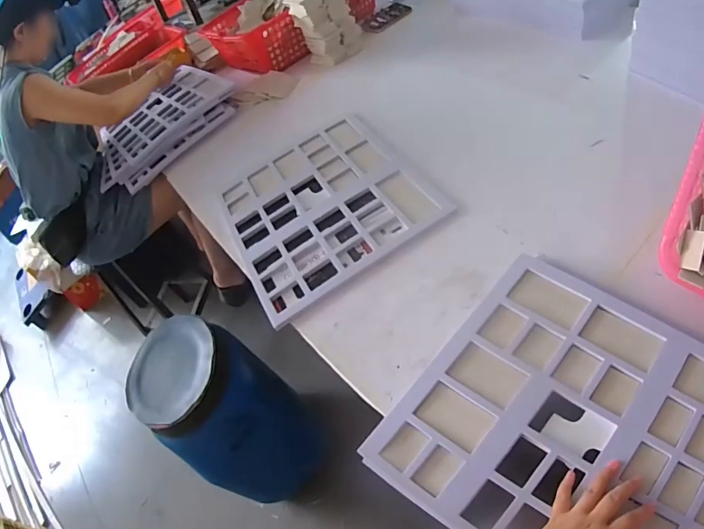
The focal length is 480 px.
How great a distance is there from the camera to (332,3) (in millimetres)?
1187

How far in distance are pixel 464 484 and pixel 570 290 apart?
0.287 metres

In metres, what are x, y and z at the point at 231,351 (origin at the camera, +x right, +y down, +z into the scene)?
(-0.284, 0.192, 1.071)

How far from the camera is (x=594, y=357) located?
510mm

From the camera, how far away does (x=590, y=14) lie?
100.3cm

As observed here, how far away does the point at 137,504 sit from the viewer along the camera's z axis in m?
1.708

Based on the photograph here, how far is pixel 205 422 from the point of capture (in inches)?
41.22

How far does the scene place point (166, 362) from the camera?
1076mm

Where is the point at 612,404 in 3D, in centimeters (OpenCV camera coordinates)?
(29.2, 16.3, 47.4)

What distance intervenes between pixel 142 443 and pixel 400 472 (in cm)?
175.8

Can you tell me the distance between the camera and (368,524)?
1.278 m

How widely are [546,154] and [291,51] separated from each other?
34.88 inches

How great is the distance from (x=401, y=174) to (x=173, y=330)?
67.0 centimetres

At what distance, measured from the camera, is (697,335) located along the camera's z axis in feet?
1.547

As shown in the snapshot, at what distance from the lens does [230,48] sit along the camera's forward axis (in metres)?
1.436

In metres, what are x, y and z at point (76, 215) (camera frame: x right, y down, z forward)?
(-0.847, -0.146, 1.272)

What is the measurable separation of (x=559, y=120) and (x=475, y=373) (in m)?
0.570
